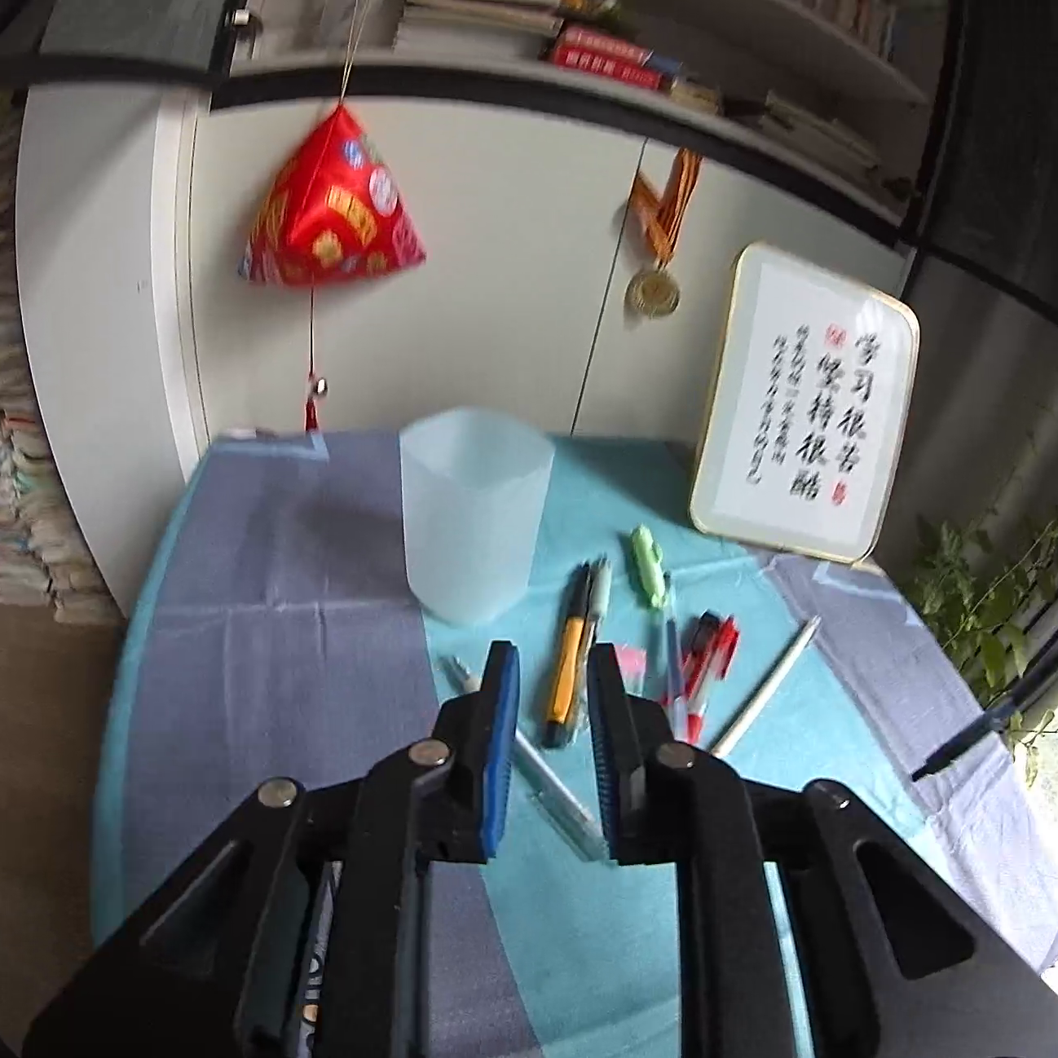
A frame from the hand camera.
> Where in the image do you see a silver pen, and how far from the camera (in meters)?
x=769, y=685, 0.275 metres
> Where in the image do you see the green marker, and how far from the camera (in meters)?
x=649, y=565, 0.326 metres
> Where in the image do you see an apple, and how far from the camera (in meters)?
I don't see any apple in this image.
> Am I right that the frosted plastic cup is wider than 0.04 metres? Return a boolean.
True
